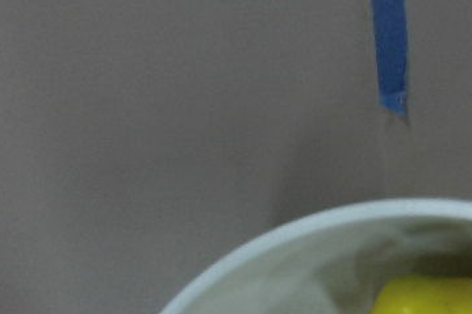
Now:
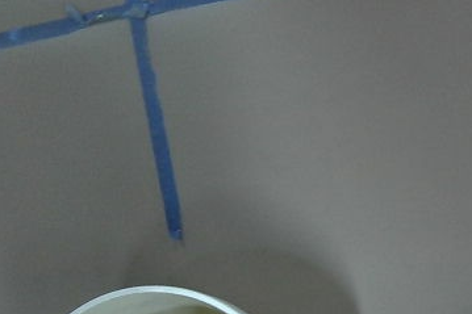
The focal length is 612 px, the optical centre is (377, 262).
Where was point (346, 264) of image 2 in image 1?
out of view
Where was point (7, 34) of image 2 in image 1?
out of view
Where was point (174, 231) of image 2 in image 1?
[391, 95]
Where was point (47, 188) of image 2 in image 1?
out of view
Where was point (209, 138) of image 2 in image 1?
out of view
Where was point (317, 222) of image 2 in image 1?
out of view
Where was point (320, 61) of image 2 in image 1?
out of view
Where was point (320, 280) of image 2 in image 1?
out of view
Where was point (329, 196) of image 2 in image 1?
out of view
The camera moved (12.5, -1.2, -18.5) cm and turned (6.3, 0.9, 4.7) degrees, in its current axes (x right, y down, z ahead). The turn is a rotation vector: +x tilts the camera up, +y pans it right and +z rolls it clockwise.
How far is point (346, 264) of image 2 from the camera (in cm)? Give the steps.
Match in image 1: out of view, so can't triangulate
Depth by eye ~ 37.8 cm
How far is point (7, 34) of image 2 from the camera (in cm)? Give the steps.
Match in image 1: out of view, so can't triangulate
Depth by eye ~ 37.4 cm
